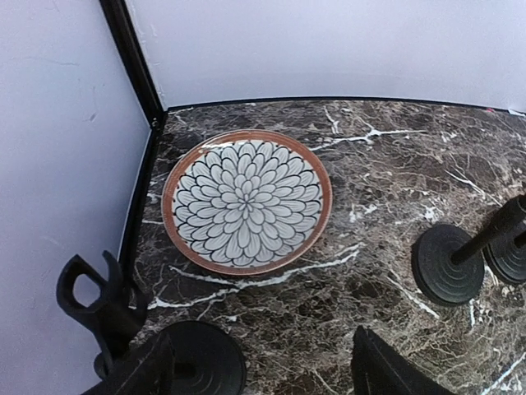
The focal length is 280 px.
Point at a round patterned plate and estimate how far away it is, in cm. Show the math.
Location: (247, 197)
Edges: (162, 202), (330, 202)
Span in pixels = 330 - 162 = 168 px
Real span: about 20.1 cm
Distance = focal length * real span / span in pixels = 280 * 20.1 / 168 = 33.5 cm
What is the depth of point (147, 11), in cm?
35.4
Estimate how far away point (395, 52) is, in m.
0.410
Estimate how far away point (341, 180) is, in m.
0.377
